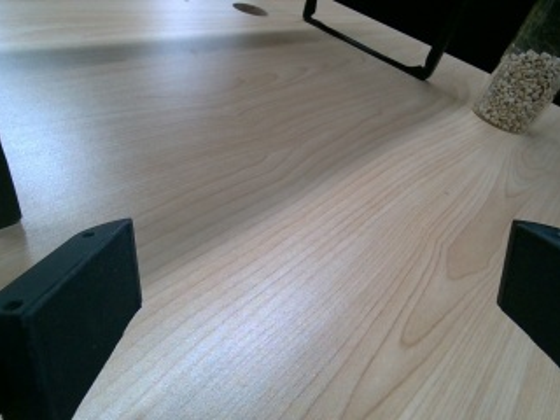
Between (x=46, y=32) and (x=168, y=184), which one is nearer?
(x=168, y=184)

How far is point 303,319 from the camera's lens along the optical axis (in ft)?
0.600

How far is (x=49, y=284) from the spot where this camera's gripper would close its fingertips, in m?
0.070

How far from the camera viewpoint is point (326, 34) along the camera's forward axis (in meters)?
0.585

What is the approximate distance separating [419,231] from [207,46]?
0.313m

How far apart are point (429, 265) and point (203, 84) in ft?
0.815

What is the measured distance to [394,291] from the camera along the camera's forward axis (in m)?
0.211

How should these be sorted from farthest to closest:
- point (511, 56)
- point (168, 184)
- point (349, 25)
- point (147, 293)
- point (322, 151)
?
point (349, 25) > point (511, 56) > point (322, 151) > point (168, 184) > point (147, 293)

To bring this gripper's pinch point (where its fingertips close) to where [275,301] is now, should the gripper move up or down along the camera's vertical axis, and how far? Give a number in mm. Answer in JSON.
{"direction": "down", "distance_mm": 38}

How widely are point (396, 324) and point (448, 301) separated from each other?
42mm

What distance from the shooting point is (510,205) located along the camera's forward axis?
0.316m

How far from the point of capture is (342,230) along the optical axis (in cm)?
24.0

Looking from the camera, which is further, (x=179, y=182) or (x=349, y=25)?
(x=349, y=25)

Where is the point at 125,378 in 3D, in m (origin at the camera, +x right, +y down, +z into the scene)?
(-0.059, 0.064, 0.144)

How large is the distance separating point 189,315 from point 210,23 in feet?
1.410

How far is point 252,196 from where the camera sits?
0.244 m

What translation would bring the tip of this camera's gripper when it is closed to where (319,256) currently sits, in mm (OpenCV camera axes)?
(12, 19, 104)

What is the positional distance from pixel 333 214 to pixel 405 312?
77mm

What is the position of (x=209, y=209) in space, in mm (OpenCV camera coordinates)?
(-42, 0, 225)

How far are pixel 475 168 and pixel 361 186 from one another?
14.4 cm

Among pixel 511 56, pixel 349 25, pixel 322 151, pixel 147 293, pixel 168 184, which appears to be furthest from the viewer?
pixel 349 25

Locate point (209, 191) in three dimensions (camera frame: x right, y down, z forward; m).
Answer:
(-0.044, -0.011, 0.238)

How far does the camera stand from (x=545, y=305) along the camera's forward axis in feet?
0.265

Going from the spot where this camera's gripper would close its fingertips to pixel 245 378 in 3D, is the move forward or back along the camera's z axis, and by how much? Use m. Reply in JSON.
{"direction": "forward", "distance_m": 0.042}

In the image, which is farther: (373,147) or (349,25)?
(349,25)

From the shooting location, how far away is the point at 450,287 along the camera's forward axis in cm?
22.3

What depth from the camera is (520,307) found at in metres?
0.087
